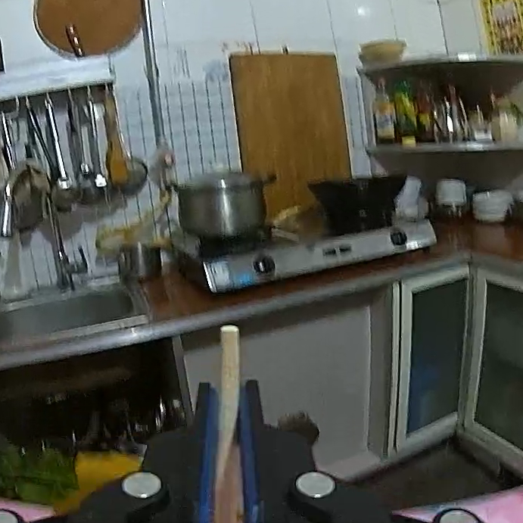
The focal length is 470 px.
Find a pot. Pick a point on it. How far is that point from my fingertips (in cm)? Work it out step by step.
Where the fingertips would meet: at (228, 401), depth: about 12.9 cm
Pot: at (216, 204), depth: about 122.9 cm
Forward = object depth - fingertip depth = 122.9 - 12.9 = 110.0 cm
Right of the fingertips: about -2.1 cm
Down from the fingertips: about -21.8 cm
Total distance = sqrt(forward^2 + right^2 + down^2) = sqrt(110.0^2 + (-2.1)^2 + (-21.8)^2) = 112.2 cm
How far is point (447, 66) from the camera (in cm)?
150.3
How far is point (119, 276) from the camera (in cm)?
146.3
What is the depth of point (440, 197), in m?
1.729
